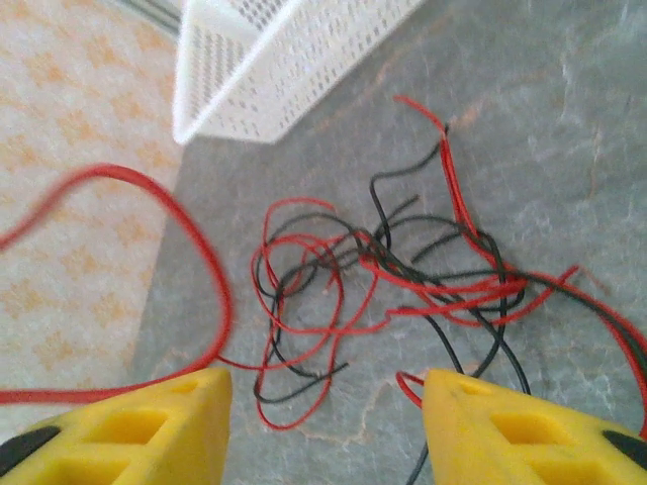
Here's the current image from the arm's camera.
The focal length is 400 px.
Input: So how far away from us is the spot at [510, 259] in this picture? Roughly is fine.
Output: about 23 centimetres
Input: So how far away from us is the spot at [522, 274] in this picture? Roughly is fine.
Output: about 21 centimetres
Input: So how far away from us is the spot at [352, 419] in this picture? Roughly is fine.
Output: about 28 centimetres
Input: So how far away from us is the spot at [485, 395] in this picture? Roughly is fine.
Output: about 8 centimetres
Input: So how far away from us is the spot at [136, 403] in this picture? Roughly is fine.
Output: about 7 centimetres
